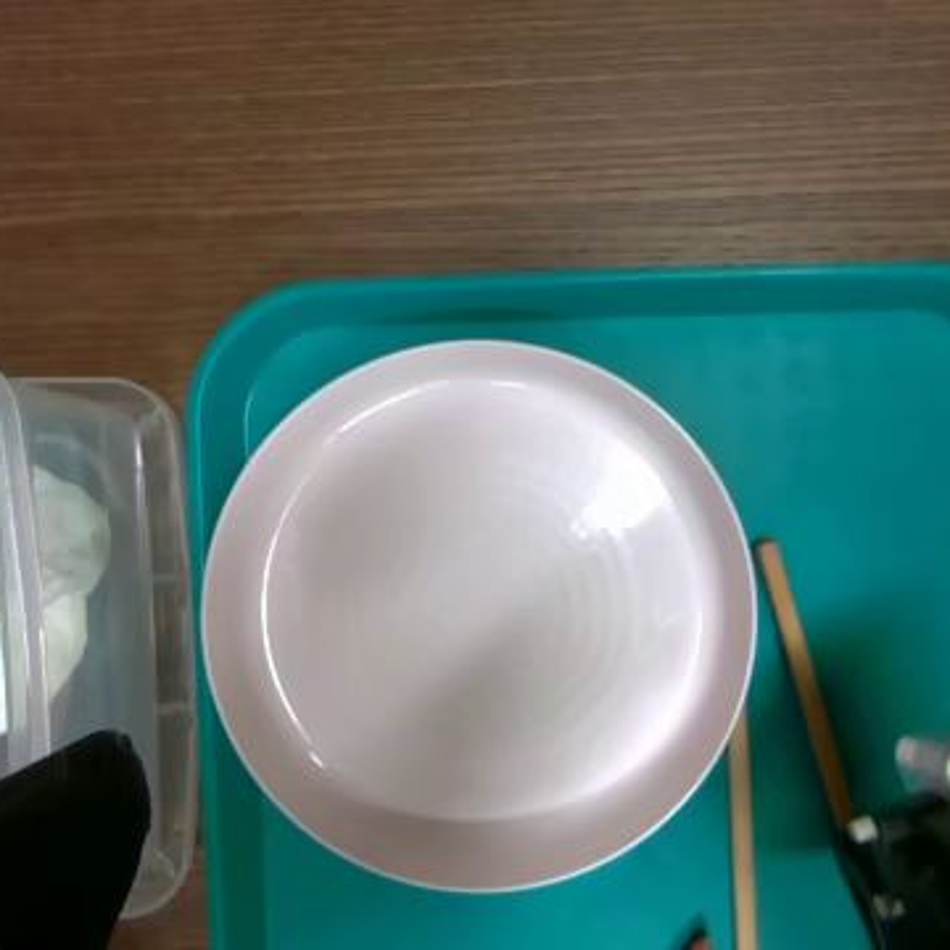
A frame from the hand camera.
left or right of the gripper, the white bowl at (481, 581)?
left

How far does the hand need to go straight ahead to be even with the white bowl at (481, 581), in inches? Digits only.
7.4

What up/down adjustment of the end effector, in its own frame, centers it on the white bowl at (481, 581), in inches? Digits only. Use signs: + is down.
3.8

